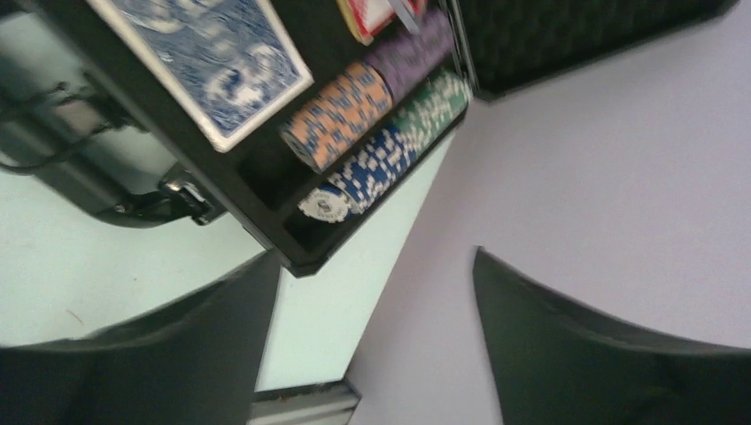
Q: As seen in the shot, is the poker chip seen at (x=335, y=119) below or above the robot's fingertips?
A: above
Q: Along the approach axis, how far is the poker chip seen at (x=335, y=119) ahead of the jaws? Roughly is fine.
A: 11cm
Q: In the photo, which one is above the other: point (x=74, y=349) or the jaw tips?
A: the jaw tips
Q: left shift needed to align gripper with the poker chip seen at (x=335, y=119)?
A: yes
